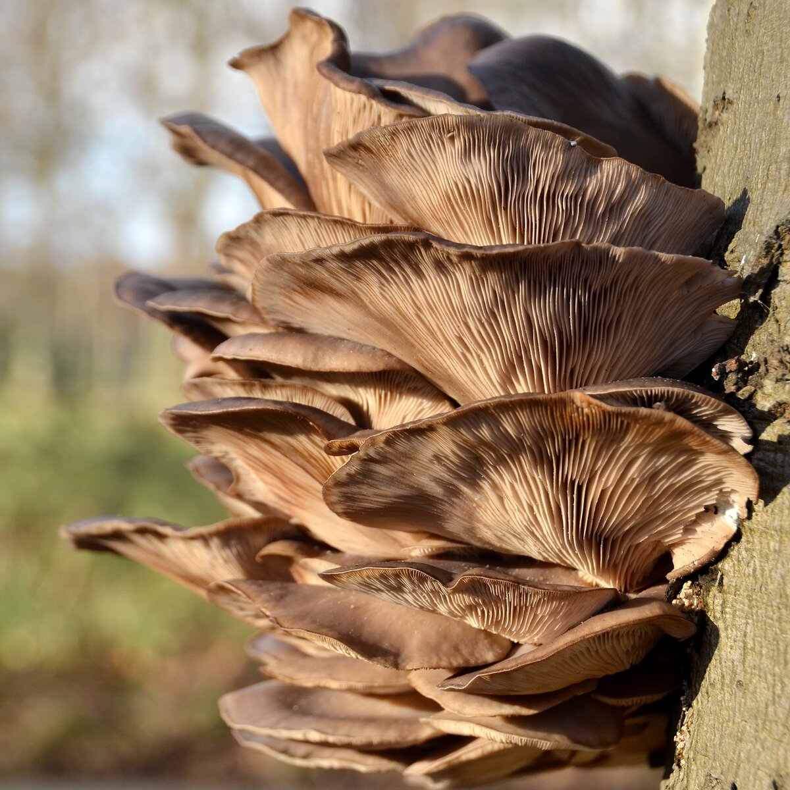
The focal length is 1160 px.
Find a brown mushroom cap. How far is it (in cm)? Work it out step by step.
Pixel: (505, 309)
Opposite edges: (253, 293), (731, 324)
Size in the image = sqrt((731 - 253)**2 + (324 - 293)**2) = 479 px
Physical size ~ 11.5 cm
Distance from the camera = focal length * physical size / size in the image = 1160 * 11.5 / 479 = 27.8 cm
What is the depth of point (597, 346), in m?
0.28
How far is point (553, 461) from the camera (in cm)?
27.5
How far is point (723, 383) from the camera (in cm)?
28.4
